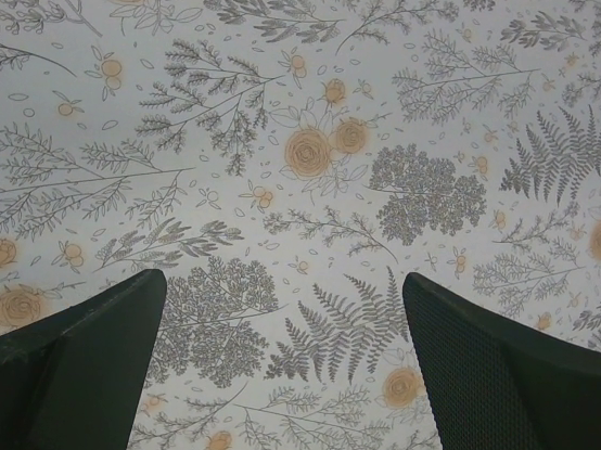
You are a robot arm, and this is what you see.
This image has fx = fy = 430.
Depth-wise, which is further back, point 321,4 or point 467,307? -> point 321,4
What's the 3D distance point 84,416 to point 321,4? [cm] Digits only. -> 33.6
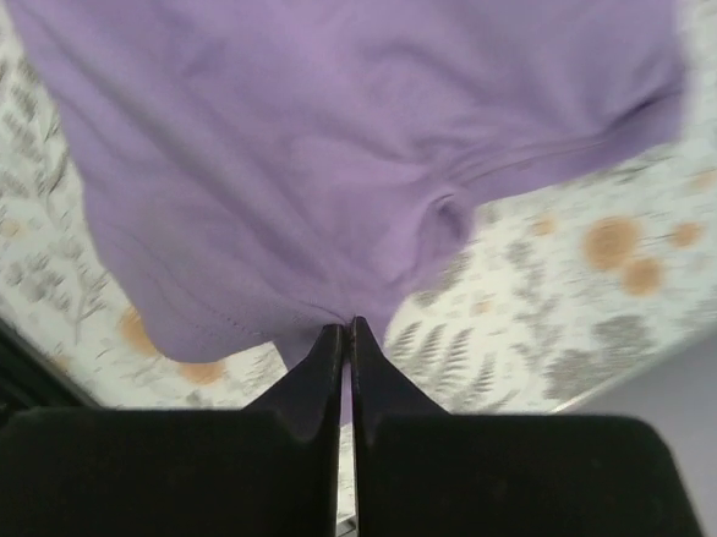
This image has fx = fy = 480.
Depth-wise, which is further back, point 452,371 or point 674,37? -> point 452,371
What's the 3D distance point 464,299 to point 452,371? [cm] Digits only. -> 5.9
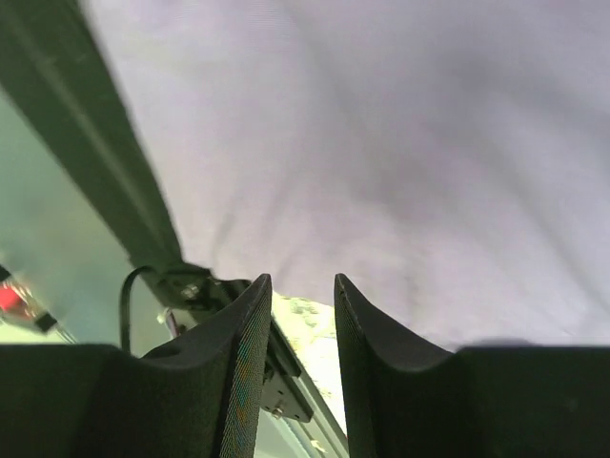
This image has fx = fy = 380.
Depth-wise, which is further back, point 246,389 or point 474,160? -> point 474,160
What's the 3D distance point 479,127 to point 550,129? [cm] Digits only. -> 2.3
